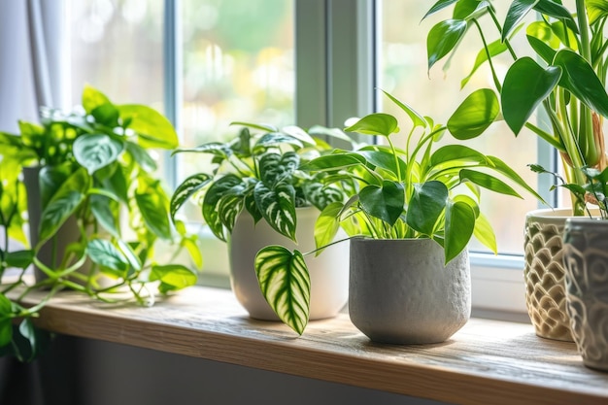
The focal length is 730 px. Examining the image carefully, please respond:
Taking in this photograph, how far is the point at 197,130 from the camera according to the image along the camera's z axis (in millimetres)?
1527

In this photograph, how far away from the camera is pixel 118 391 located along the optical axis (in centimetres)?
144

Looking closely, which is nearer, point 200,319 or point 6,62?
point 200,319

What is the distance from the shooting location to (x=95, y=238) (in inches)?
50.8

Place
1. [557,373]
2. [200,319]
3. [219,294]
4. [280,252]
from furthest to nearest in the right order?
1. [219,294]
2. [200,319]
3. [280,252]
4. [557,373]

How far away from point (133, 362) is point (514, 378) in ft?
2.89

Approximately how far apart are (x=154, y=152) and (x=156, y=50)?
291 mm

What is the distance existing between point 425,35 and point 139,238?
2.08ft

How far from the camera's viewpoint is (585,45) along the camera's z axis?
0.83 metres

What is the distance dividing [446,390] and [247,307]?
0.40m

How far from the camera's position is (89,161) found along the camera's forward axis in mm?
1141

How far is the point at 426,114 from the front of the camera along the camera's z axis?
1.21 metres

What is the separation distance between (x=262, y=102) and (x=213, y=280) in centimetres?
36

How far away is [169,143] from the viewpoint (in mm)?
1308

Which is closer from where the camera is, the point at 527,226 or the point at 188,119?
the point at 527,226

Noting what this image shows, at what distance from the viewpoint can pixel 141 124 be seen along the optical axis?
132 cm

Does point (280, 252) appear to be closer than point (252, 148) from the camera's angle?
Yes

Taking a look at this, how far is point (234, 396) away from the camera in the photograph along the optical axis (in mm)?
1276

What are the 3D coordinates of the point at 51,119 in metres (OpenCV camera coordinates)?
(-0.44, -0.14, 1.28)

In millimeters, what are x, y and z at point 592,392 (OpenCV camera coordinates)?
(267, 176, 674)

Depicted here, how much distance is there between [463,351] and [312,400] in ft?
1.27

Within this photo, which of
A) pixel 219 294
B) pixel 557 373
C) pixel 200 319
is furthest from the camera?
pixel 219 294

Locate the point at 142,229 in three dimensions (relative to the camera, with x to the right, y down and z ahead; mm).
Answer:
(-306, 52, 1381)
